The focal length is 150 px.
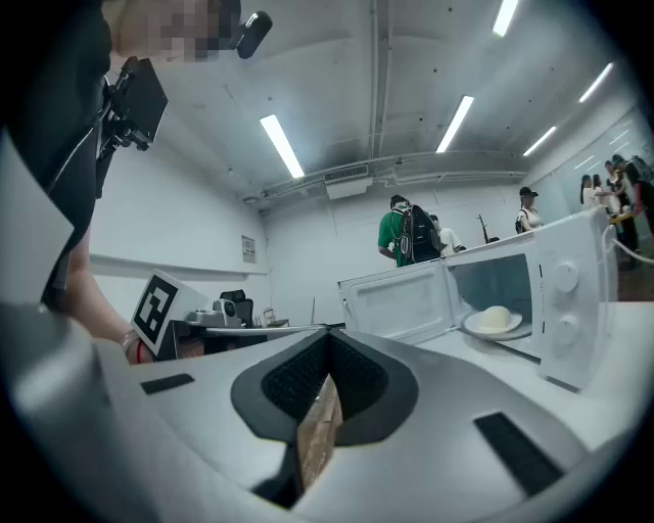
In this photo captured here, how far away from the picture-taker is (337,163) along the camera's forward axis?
291.4cm

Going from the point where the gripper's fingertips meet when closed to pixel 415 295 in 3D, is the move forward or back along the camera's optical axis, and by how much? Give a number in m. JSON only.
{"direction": "forward", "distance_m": 0.333}

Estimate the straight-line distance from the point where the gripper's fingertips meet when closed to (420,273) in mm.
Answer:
449

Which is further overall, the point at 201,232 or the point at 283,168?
the point at 283,168

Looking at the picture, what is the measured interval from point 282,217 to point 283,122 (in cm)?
213.0

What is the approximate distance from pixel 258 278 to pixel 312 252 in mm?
1277

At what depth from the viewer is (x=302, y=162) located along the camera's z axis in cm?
270.4

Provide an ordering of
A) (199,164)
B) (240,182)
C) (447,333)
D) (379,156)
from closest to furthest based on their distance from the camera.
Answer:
(447,333) → (199,164) → (240,182) → (379,156)

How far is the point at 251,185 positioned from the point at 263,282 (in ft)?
6.632

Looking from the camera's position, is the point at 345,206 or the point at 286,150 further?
the point at 345,206

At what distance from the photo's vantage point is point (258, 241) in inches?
127.47

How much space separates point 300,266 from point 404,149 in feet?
11.350

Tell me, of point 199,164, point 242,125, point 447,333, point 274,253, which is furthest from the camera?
point 274,253

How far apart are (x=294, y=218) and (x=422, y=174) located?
10.324 feet

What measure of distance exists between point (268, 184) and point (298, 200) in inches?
35.43

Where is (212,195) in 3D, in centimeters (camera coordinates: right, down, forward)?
(-187.9, -95.1, 208.7)

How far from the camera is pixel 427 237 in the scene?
1.174 m

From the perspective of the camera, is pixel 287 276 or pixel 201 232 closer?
pixel 201 232

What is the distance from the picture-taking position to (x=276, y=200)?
3.388 m

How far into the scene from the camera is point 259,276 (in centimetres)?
307.5

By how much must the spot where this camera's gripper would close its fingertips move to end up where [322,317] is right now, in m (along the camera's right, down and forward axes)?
(-0.096, 1.287, 3.014)

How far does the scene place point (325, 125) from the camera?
6.594ft

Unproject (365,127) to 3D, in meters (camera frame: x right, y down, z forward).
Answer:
(0.643, -2.143, 2.136)

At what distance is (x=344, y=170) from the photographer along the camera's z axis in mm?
2730

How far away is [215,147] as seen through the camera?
1.734m

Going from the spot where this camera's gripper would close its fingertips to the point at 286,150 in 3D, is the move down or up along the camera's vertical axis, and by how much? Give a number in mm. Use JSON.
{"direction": "up", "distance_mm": 1449}

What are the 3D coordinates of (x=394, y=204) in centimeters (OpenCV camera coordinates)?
(69.6, -50.6, 147.5)
